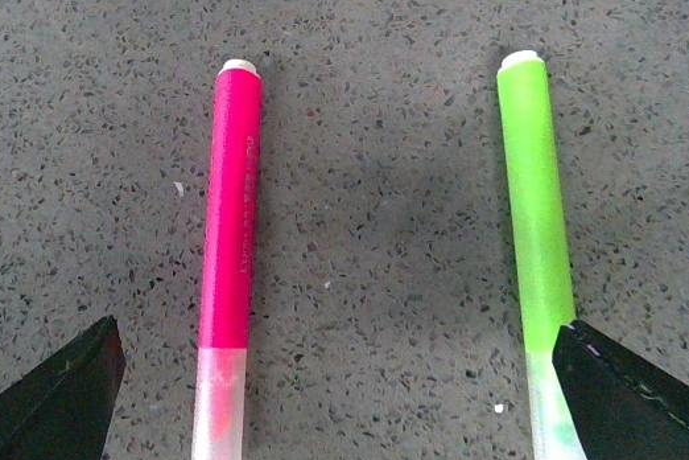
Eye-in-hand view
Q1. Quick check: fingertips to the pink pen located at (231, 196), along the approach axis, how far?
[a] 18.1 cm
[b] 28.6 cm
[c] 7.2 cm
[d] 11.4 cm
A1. [c]

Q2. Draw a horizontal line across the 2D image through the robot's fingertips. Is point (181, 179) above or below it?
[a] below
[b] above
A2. [b]

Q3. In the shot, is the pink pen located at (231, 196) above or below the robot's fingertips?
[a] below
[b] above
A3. [b]

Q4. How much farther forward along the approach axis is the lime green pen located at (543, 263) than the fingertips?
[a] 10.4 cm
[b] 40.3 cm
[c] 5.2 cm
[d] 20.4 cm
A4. [c]

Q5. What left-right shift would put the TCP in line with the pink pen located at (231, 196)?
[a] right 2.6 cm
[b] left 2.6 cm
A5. [b]

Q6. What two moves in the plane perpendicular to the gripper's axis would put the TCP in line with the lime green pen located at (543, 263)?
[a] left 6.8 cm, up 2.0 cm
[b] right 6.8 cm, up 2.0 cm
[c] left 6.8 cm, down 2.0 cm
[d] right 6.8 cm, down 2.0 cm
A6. [d]

